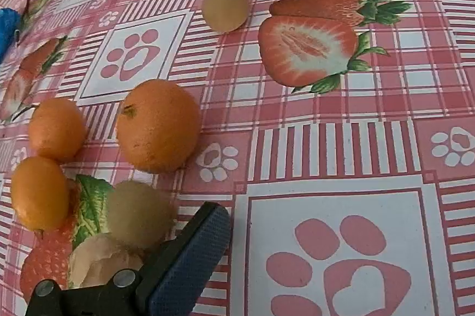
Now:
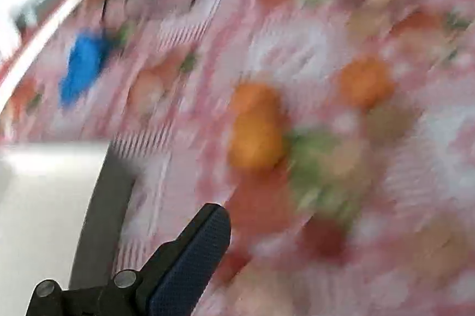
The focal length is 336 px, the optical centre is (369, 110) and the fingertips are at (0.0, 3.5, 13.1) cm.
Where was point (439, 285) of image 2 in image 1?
out of view
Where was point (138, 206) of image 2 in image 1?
out of view
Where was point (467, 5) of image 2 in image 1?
out of view
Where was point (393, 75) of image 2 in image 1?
[233, 101]
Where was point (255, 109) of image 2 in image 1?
[47, 142]
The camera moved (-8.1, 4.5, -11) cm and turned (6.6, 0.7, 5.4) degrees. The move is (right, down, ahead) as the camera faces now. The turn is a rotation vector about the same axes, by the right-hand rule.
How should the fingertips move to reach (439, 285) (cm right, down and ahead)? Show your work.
In image 1: out of view, so can't triangulate
Estimated depth ≈ 14.8 cm
Right of the camera ≈ 3.5 cm
Down from the camera ≈ 8.7 cm
Offset = (right, down, depth) − fingertips = (3.5, 8.7, 14.8) − (0.0, 3.5, 13.1) = (3.5, 5.2, 1.7) cm
Between the fingers? no
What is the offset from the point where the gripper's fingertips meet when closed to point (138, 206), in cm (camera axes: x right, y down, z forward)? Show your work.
In image 1: out of view, so can't triangulate
Estimated depth ≈ 18.3 cm
Right of the camera ≈ -15.8 cm
Down from the camera ≈ 6.6 cm
Offset = (right, down, depth) − fingertips = (-15.8, 6.6, 18.3) − (0.0, 3.5, 13.1) = (-15.8, 3.1, 5.2) cm
Between the fingers? no
